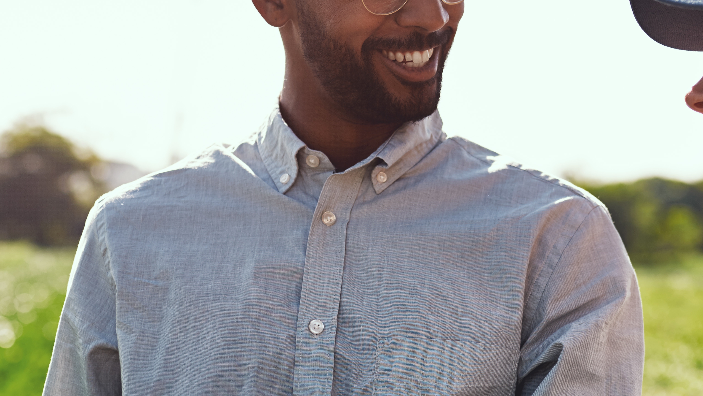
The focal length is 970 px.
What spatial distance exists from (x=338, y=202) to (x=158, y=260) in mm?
404

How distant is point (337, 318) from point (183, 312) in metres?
0.33

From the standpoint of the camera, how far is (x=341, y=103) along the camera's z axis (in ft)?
7.09

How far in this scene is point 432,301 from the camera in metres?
1.94

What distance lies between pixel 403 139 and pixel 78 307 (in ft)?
2.63

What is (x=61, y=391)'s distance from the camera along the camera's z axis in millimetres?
2119

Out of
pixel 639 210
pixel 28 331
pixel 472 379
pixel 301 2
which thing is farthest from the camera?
pixel 639 210

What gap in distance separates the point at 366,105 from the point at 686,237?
62.4 meters

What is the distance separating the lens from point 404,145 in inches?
82.9

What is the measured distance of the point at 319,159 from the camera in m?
2.17

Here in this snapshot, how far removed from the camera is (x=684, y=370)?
1848 cm

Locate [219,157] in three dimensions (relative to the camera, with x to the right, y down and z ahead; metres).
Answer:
(-0.30, -0.09, 2.26)

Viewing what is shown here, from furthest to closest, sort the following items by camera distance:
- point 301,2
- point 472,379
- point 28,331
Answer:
point 28,331
point 301,2
point 472,379

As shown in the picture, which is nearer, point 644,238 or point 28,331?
point 28,331

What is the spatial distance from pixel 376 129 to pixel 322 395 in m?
0.65

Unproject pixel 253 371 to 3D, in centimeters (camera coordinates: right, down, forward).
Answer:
(-19, 35, 196)

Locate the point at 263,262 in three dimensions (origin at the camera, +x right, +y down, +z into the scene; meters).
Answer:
(-0.18, 0.14, 2.04)

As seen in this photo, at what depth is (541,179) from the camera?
209 cm

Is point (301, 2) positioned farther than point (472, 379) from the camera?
Yes

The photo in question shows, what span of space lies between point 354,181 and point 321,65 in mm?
291

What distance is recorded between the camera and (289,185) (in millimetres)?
2144

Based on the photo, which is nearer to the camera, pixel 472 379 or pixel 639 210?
pixel 472 379

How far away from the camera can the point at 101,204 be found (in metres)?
2.22
